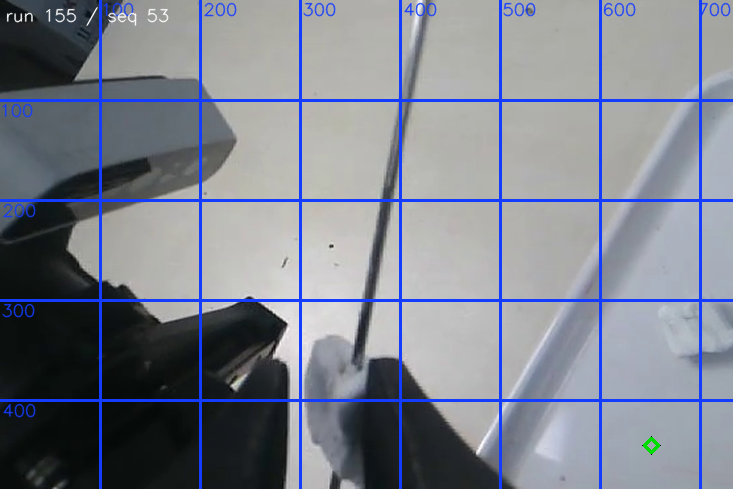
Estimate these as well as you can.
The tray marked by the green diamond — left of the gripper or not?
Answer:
nope
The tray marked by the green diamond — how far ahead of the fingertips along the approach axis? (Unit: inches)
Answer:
about 5.2 in
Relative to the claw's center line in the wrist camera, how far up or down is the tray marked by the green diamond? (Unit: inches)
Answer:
4.5 in down
